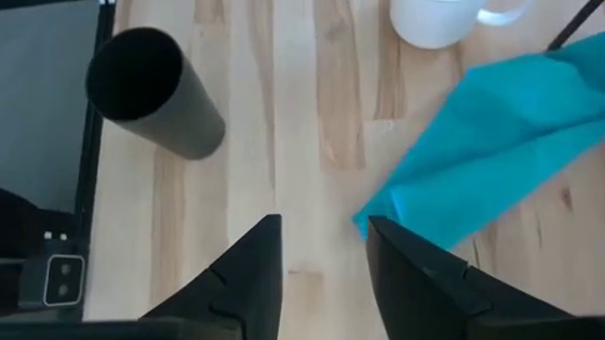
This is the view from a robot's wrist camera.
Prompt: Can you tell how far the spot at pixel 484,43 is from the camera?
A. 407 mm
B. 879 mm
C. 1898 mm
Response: A

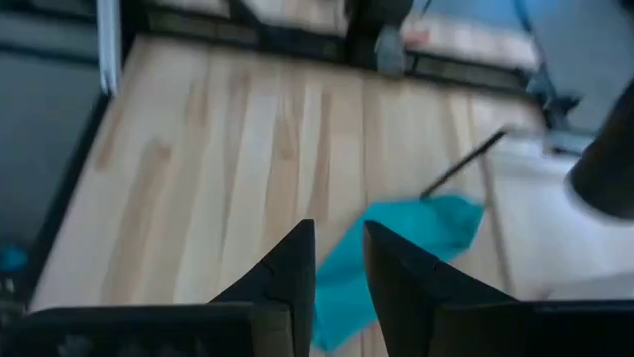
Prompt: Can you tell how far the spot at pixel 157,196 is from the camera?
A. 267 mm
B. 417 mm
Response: B

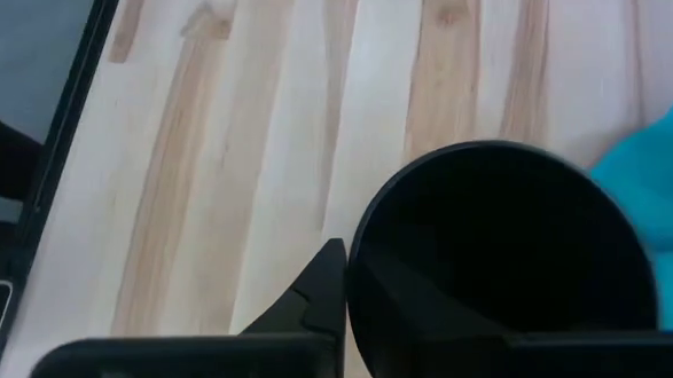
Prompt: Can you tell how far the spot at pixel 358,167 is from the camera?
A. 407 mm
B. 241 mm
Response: B

